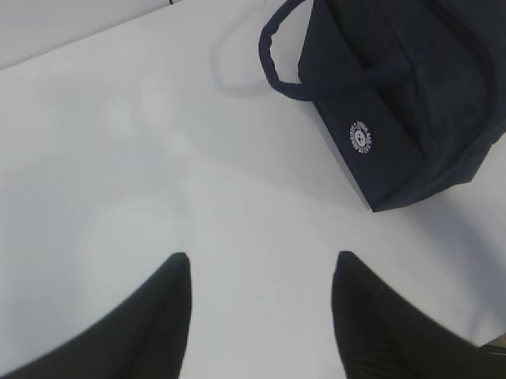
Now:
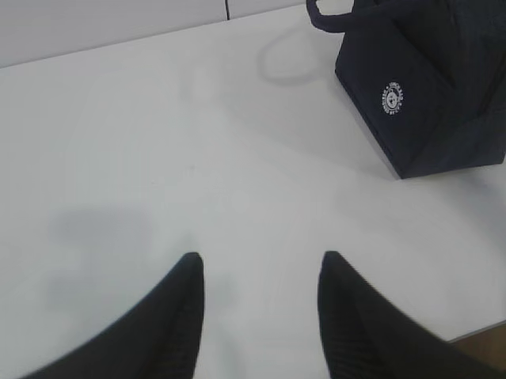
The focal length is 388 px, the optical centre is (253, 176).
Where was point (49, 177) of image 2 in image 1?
[9, 246]
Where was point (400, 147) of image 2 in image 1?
[370, 184]
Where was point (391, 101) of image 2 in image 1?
[359, 139]
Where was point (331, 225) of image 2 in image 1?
[308, 272]
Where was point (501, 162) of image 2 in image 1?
[470, 181]
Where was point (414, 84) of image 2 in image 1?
[384, 138]
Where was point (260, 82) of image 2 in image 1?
[218, 95]
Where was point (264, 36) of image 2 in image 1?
[214, 27]
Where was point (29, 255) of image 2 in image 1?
[12, 343]
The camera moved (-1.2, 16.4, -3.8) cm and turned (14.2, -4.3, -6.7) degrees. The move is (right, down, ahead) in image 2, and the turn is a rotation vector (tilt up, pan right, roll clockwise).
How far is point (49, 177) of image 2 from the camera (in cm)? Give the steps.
Match in image 1: (9, 246)
Lens distortion: small
With the camera's turn undone = (9, 246) rotated by (-14.2, 4.3, 6.7) degrees = (21, 317)
Disparity in y = 317 - 177 = 140 px
Pixels from centre = 317 - 176 = 141 px
Depth = (focal length * move down - pixels from centre * move ahead) / disparity = (388 * 16.4 - 141 * (-3.8)) / 140 = (6363.2 - (-535.8)) / 140 = 6899 / 140 = 49.3 cm
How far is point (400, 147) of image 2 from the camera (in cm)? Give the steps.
Match in image 1: (370, 184)
Lens distortion: small
With the camera's turn undone = (370, 184) rotated by (-14.2, 4.3, 6.7) degrees = (401, 301)
Disparity in y = 301 - 147 = 154 px
Pixels from centre = 301 - 176 = 125 px
Depth = (focal length * move down - pixels from centre * move ahead) / disparity = (388 * 16.4 - 125 * (-3.8)) / 154 = (6363.2 - (-475)) / 154 = 6838.2 / 154 = 44.4 cm
